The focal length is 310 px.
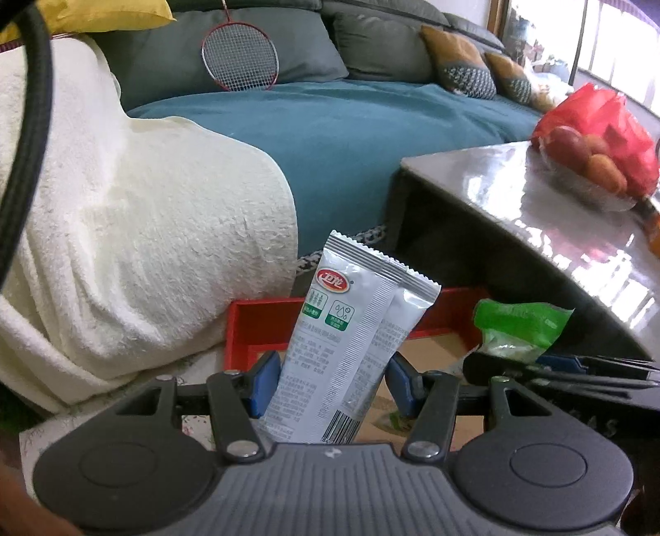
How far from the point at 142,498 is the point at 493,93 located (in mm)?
1518

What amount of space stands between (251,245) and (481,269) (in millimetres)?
247

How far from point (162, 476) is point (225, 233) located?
0.224 meters

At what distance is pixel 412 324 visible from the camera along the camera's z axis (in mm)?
141

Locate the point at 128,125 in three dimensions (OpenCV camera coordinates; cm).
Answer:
(-34.3, -27.0, 38.0)

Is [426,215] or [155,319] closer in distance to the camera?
[155,319]

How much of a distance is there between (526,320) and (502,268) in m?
0.159

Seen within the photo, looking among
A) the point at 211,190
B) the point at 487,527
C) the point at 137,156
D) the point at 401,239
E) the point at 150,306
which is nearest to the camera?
the point at 487,527

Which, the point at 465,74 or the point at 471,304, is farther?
the point at 465,74

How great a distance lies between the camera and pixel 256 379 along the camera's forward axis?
0.355ft

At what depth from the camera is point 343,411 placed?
5.43 inches

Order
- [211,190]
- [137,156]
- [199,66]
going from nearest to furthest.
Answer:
[211,190] → [137,156] → [199,66]

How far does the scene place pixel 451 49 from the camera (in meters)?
0.897

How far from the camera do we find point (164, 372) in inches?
11.31

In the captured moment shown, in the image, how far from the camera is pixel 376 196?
34.8cm

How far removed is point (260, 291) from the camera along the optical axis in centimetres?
29.6

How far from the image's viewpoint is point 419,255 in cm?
40.1

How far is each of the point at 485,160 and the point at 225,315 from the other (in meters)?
0.421

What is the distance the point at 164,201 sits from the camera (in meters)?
0.232

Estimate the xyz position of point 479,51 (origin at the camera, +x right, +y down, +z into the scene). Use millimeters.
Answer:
(779, -1237, 1123)

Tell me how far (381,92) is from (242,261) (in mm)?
554

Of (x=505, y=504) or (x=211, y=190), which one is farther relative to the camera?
(x=211, y=190)

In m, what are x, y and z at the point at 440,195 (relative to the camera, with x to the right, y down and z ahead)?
(0.116, -0.098, 0.305)
